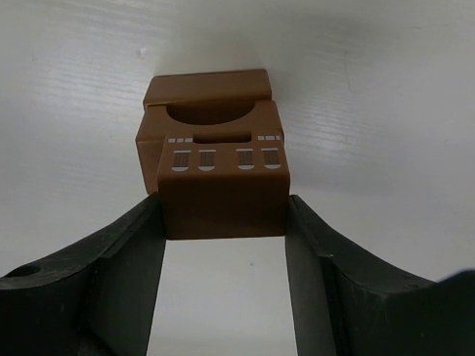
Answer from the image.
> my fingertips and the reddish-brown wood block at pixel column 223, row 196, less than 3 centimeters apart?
Yes.
